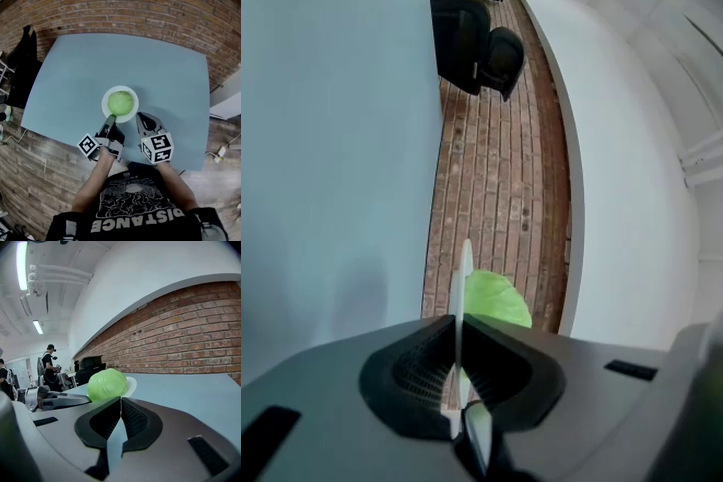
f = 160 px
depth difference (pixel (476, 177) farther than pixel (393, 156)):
46.2 centimeters
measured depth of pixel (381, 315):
26.4 centimeters
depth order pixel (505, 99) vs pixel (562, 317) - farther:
pixel (562, 317)
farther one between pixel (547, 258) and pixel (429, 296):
pixel (547, 258)
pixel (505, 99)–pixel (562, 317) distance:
101.4 centimeters
